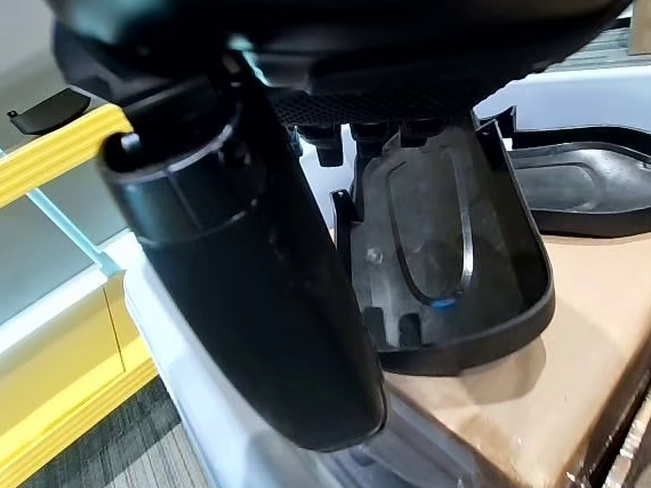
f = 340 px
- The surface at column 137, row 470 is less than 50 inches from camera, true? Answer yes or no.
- Yes.
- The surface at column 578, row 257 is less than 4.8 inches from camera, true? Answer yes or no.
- No.
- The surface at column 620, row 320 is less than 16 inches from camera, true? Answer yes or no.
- Yes.
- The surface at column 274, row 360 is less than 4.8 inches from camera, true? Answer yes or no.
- Yes.
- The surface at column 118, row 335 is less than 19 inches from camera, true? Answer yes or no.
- No.
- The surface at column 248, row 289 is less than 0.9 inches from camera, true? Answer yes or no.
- No.
